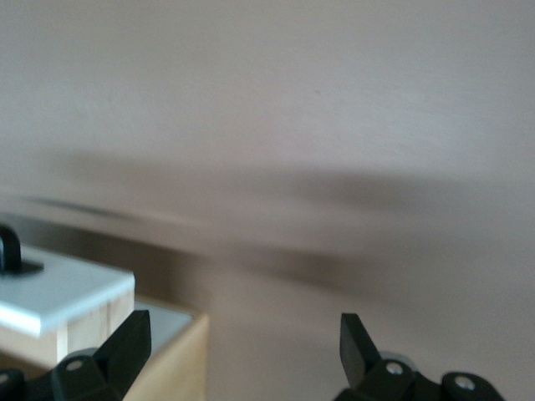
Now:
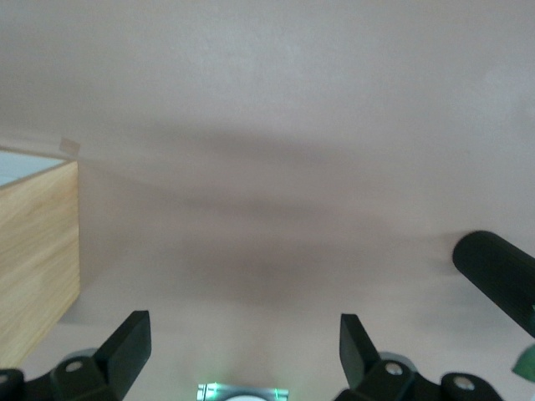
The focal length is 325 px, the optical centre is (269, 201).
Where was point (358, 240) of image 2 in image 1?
out of view
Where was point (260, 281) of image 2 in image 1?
out of view
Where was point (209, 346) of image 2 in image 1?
out of view
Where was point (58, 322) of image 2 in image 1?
out of view
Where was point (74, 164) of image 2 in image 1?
[205, 318]
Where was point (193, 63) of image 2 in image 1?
[379, 180]
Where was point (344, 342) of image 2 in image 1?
on the gripper
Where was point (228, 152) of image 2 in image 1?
[437, 320]
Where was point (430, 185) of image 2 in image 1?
out of view
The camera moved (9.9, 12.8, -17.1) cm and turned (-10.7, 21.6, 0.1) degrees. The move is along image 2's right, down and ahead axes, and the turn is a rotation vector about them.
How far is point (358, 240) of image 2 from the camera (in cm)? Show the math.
Match in image 1: out of view, so can't triangulate
Estimated depth ~ 58.7 cm
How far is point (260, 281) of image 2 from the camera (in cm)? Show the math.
Match in image 1: out of view, so can't triangulate
Estimated depth ~ 60.5 cm
